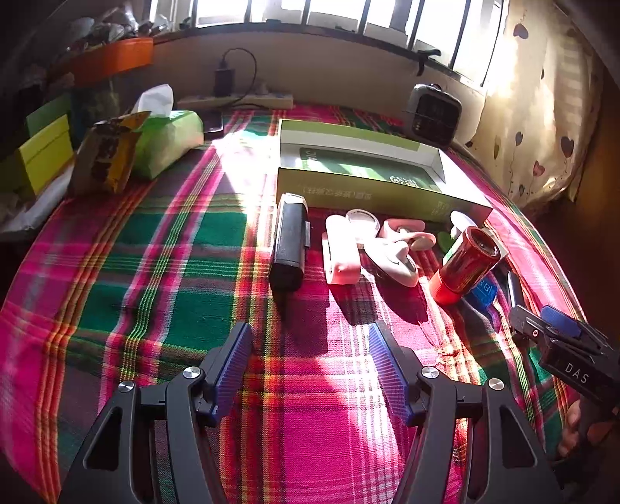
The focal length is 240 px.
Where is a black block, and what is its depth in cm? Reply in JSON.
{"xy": [289, 240], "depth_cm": 13.6}
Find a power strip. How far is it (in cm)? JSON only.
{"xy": [276, 100], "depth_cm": 40.9}
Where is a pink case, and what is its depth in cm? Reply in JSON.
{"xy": [341, 252], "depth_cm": 14.2}
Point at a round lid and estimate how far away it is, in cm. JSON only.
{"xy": [362, 221], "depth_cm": 17.5}
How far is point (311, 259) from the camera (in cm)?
16.5
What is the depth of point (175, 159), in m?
0.22
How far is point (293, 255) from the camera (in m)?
0.13
